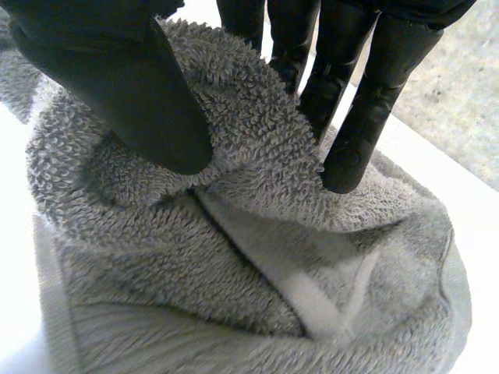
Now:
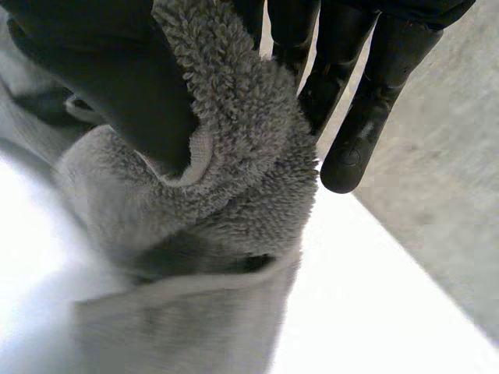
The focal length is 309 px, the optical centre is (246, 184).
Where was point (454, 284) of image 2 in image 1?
[473, 158]
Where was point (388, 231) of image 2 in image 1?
[399, 118]
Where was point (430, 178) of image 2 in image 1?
[438, 49]
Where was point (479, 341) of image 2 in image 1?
out of view
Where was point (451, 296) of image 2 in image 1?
[471, 171]
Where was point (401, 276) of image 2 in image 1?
[415, 156]
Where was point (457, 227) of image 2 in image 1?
[472, 97]
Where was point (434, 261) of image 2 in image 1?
[451, 139]
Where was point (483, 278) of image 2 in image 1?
out of view
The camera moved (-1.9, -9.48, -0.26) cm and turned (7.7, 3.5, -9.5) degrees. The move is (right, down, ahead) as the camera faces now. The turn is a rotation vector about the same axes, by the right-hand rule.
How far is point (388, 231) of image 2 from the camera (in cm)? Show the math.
Match in image 1: (399, 118)
Lens distortion: small
Corrected for the turn = (399, 118) rotated by (-7.7, -3.5, 9.5) degrees = (379, 185)
Disparity in y = 185 - 231 = -46 px
Pixels from centre = 185 - 184 = 1 px
Depth = (focal length * move down - pixels from centre * move ahead) / disparity = (309 * (-9.48) - 1 * (-0.26)) / (-46) = (-2929.32 - (-0.26)) / (-46) = -2929.06 / (-46) = 63.7 cm
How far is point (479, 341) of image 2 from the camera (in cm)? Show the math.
Match in image 1: out of view, so can't triangulate
Estimated depth ~ 51.8 cm
